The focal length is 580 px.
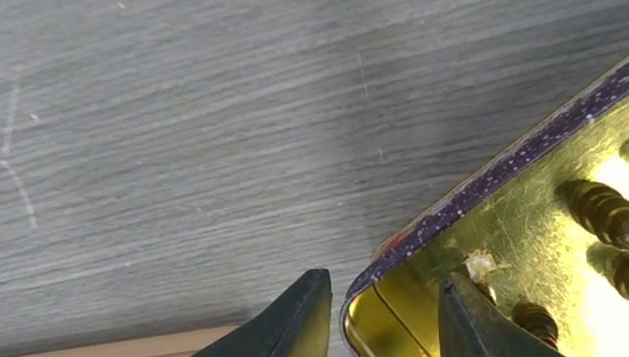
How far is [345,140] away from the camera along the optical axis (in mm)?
208

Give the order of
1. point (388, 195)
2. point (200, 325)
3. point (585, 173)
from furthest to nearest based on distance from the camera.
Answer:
point (200, 325) > point (388, 195) > point (585, 173)

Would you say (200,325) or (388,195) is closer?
(388,195)

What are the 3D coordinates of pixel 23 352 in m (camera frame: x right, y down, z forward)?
(-0.123, 0.075, 0.259)

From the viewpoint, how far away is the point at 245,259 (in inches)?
8.87

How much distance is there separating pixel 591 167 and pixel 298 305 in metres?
0.121

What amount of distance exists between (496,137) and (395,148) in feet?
0.116

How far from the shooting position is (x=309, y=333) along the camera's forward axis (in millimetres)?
107

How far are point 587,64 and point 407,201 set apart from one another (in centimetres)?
7.6

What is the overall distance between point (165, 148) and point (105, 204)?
3.5 cm

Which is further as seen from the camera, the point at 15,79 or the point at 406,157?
the point at 15,79

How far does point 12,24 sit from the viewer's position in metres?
0.237

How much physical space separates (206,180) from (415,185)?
3.12 inches

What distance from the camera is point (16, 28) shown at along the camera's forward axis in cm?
23.7

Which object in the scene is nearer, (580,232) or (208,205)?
(580,232)

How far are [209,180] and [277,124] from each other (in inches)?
1.36

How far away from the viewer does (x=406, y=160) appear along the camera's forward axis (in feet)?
0.667

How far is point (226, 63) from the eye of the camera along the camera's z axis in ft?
0.710

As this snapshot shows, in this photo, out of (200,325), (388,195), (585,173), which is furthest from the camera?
(200,325)

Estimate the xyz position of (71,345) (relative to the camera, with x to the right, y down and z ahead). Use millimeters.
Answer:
(-101, 70, 252)

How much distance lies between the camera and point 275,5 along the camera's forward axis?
0.685 feet

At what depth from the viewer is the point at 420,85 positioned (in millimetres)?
199

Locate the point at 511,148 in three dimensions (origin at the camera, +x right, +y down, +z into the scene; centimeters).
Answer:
(6.6, -1.0, 18.7)
